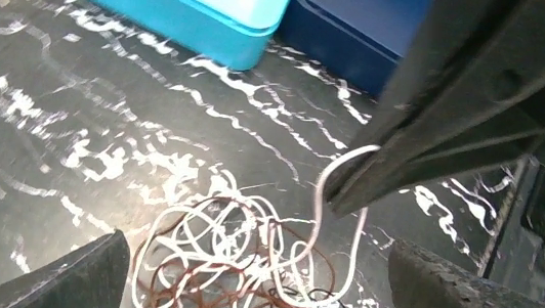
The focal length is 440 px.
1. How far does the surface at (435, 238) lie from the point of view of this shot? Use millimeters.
Around 407 mm.
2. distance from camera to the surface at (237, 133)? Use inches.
Maybe 15 in.
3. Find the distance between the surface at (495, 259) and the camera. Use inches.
That's 16 in.
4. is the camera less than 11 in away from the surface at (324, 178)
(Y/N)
Y.
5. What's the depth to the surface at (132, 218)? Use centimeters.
Estimated at 32 cm.
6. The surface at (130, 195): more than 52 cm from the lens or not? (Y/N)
N.
